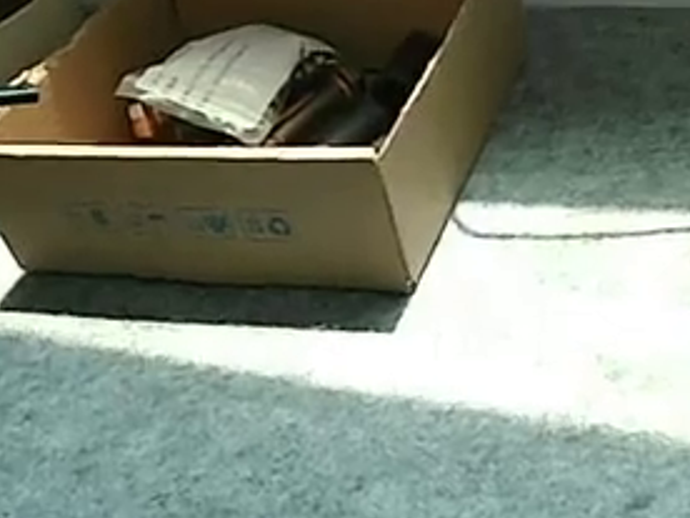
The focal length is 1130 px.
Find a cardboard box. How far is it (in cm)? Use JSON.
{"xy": [83, 198], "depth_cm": 35.4}
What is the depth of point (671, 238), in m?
0.342
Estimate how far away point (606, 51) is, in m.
0.432
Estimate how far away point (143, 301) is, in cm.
36.7
